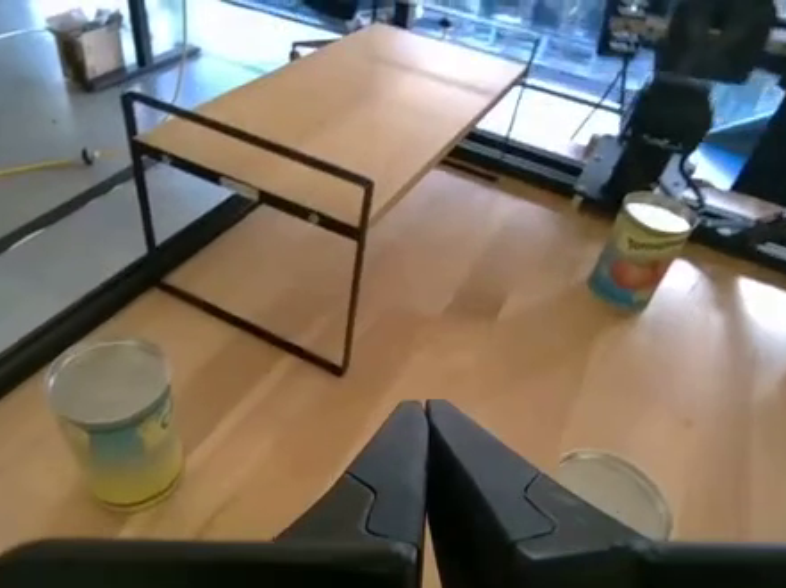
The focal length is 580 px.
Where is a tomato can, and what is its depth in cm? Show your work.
Location: (655, 223)
Endpoints: (613, 304), (666, 199)
Apparent span = √((666 - 613)² + (304 - 199)²) = 118 px
Physical span ≈ 11.3 cm
Distance from the camera = focal length · physical span / apparent span = 580 · 11.3 / 118 = 55.5 cm
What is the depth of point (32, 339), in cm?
45.0
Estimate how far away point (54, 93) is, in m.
2.683
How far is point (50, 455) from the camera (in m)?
0.400
